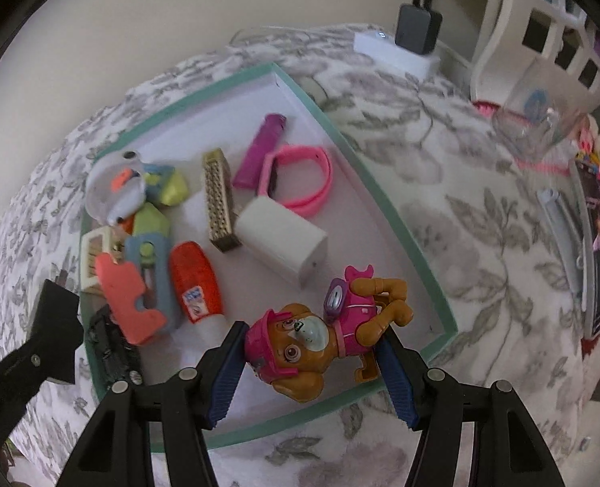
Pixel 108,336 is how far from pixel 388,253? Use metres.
0.193 metres.
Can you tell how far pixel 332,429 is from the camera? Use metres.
0.115 metres.
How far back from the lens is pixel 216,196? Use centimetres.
15.8 centimetres.
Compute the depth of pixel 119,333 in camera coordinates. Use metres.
0.123 metres.
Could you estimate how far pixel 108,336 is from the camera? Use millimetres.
117 millimetres.
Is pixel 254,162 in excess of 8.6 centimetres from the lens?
Yes.
